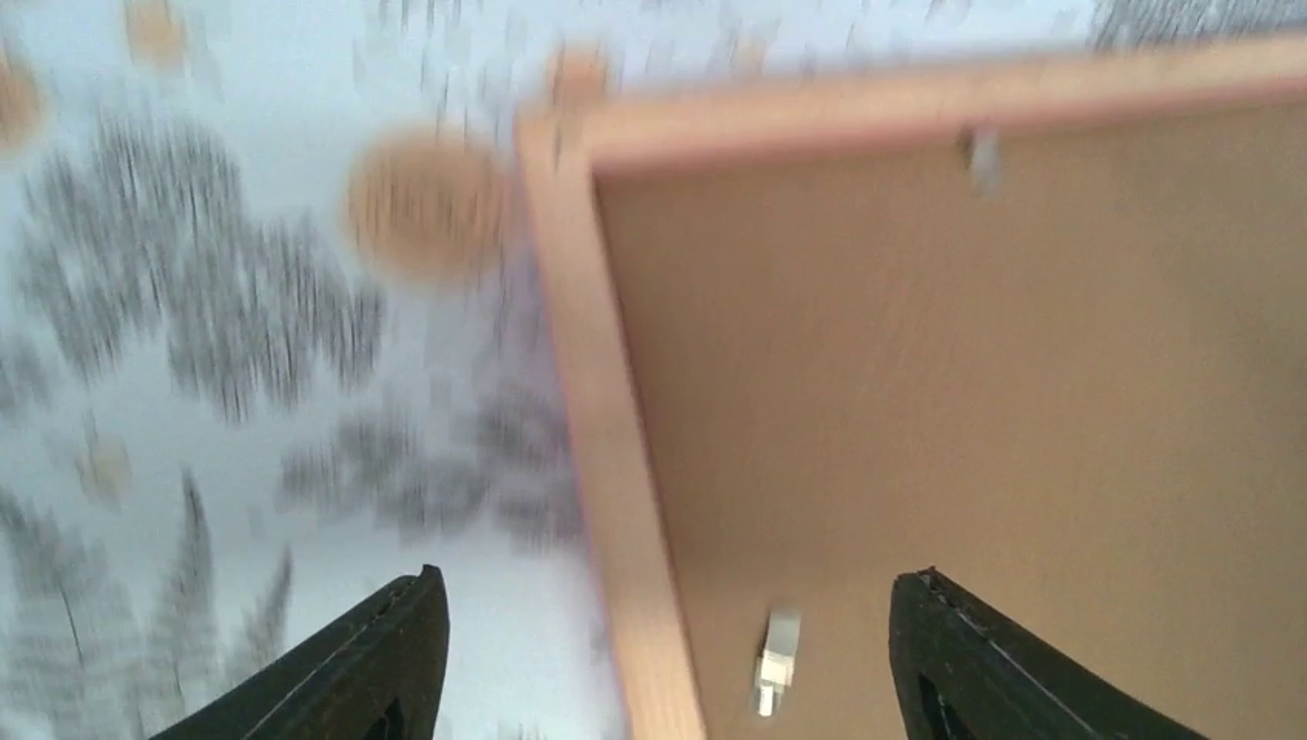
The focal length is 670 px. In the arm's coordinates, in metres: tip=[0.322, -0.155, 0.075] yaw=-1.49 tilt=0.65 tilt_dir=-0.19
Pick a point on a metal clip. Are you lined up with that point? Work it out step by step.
Metal clip: pixel (774, 677)
Where the gripper would land if it went straight down: (624, 570)
Offset right in the image ~ 0.035 m
Offset up in the image ~ -0.026 m
Image right, in the arm's axes = (cos(yaw), sin(yaw)) = (cos(-1.49), sin(-1.49)) = (0.081, -0.997)
Image up, in the arm's axes = (-sin(yaw), cos(yaw)) = (0.997, 0.081)
Move = offset right * image right + offset up * image up = 0.035 * (0.081, -0.997) + (-0.026) * (0.997, 0.081) = (-0.023, -0.037) m
Goal = tip + move = (0.322, -0.155) + (-0.023, -0.037) = (0.299, -0.192) m
Length of the move = sqrt((-0.023)**2 + (-0.037)**2) = 0.044 m
Lined up (within 0.02 m)? 0.044 >= 0.02, so no
